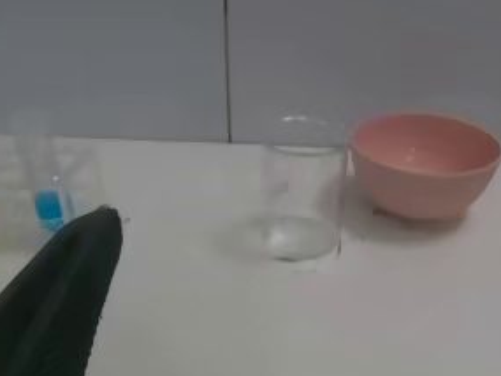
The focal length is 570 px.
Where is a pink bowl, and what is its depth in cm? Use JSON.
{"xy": [426, 157], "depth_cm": 61.8}
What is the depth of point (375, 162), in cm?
51.7
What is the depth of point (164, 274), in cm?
49.6
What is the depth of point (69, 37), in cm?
65.6
